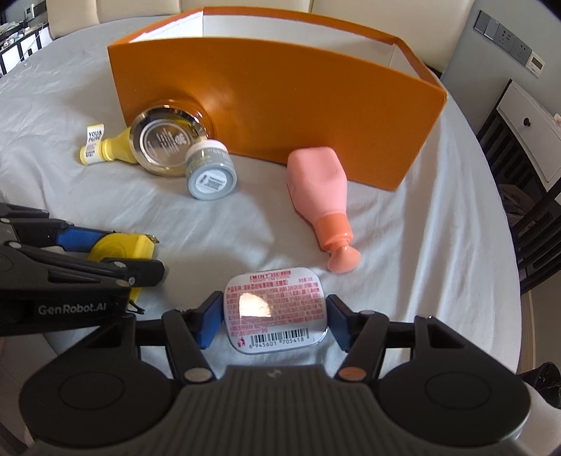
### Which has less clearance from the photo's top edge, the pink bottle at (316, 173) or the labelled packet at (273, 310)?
the pink bottle

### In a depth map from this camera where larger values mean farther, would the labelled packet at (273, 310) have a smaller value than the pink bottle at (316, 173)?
yes

